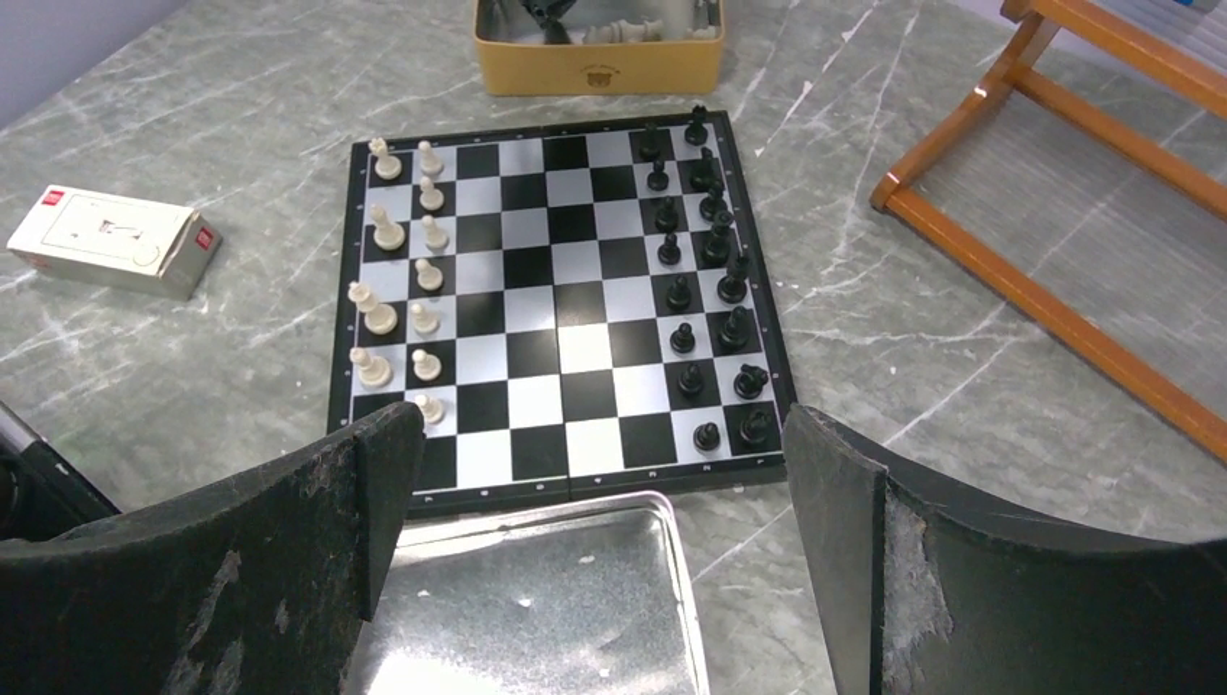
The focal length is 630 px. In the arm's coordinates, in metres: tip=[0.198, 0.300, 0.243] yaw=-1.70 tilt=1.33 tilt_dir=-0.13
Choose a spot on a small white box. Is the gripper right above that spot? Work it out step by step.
Small white box: at (133, 245)
Spot straight below the gripper: (618, 557)
Error right in the picture ≈ -0.318 m
Error up in the picture ≈ 0.188 m
Picture right, in the arm's axes = (cos(yaw), sin(yaw)) = (cos(-1.70), sin(-1.70)) = (-0.129, -0.992)
Picture up, in the arm's axes = (-sin(yaw), cos(yaw)) = (0.992, -0.129)
Move = error right × picture right + error up × picture up = -0.318 × (-0.129, -0.992) + 0.188 × (0.992, -0.129) = (0.228, 0.291) m
Goal = tip + move = (0.198, 0.300) + (0.228, 0.291) = (0.426, 0.591) m
Distance to move = √(0.228² + 0.291²) = 0.370 m
Lined up (within 0.02 m)? 0.370 ≥ 0.02, so no
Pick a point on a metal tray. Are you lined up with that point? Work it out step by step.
Metal tray: at (538, 600)
Spot straight below the gripper: (618, 557)
Error right in the picture ≈ -0.044 m
Error up in the picture ≈ -0.022 m
Picture right, in the arm's axes = (cos(yaw), sin(yaw)) = (cos(-1.70), sin(-1.70)) = (-0.129, -0.992)
Picture up, in the arm's axes = (-sin(yaw), cos(yaw)) = (0.992, -0.129)
Move = error right × picture right + error up × picture up = -0.044 × (-0.129, -0.992) + (-0.022) × (0.992, -0.129) = (-0.016, 0.046) m
Goal = tip + move = (0.198, 0.300) + (-0.016, 0.046) = (0.182, 0.346) m
Distance to move = √((-0.016)² + 0.046²) = 0.049 m
Lined up (within 0.02 m)? 0.049 ≥ 0.02, so no
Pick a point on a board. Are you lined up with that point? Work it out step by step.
Board: at (573, 419)
Spot straight below the gripper: (618, 557)
Error right in the picture ≈ -0.027 m
Error up in the picture ≈ 0.077 m
Picture right, in the arm's axes = (cos(yaw), sin(yaw)) = (cos(-1.70), sin(-1.70)) = (-0.129, -0.992)
Picture up, in the arm's axes = (-sin(yaw), cos(yaw)) = (0.992, -0.129)
Move = error right × picture right + error up × picture up = -0.027 × (-0.129, -0.992) + 0.077 × (0.992, -0.129) = (0.080, 0.017) m
Goal = tip + move = (0.198, 0.300) + (0.080, 0.017) = (0.278, 0.317) m
Distance to move = √(0.080² + 0.017²) = 0.082 m
Lined up (within 0.02 m)? 0.082 ≥ 0.02, so no
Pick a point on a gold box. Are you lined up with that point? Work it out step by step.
Gold box: at (670, 65)
Spot straight below the gripper: (618, 557)
Error right in the picture ≈ 0.038 m
Error up in the picture ≈ 0.355 m
Picture right, in the arm's axes = (cos(yaw), sin(yaw)) = (cos(-1.70), sin(-1.70)) = (-0.129, -0.992)
Picture up, in the arm's axes = (-sin(yaw), cos(yaw)) = (0.992, -0.129)
Move = error right × picture right + error up × picture up = 0.038 × (-0.129, -0.992) + 0.355 × (0.992, -0.129) = (0.347, -0.083) m
Goal = tip + move = (0.198, 0.300) + (0.347, -0.083) = (0.545, 0.217) m
Distance to move = √(0.347² + (-0.083)²) = 0.357 m
Lined up (within 0.02 m)? 0.357 ≥ 0.02, so no
